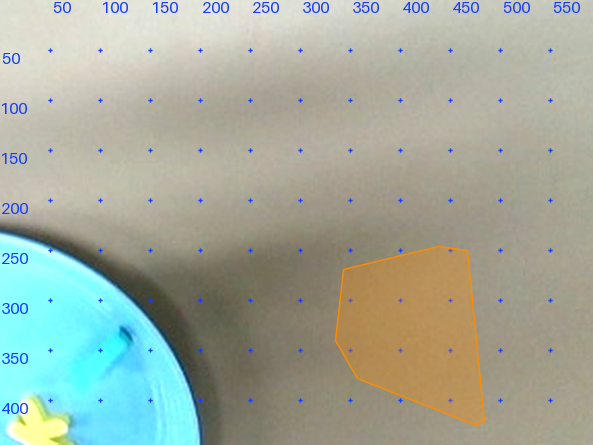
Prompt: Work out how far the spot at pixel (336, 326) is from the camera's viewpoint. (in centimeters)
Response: approx. 36.0 cm

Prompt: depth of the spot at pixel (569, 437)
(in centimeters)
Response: approx. 38.3 cm

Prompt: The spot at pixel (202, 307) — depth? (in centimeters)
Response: approx. 35.4 cm

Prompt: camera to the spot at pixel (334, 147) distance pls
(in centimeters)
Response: approx. 33.8 cm

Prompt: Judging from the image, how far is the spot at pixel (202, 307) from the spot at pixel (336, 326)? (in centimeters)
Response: approx. 6.0 cm

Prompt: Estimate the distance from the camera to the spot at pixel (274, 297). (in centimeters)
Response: approx. 35.5 cm

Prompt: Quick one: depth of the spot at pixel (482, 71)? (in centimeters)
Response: approx. 33.4 cm

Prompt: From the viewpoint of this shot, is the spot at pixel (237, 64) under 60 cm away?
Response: yes

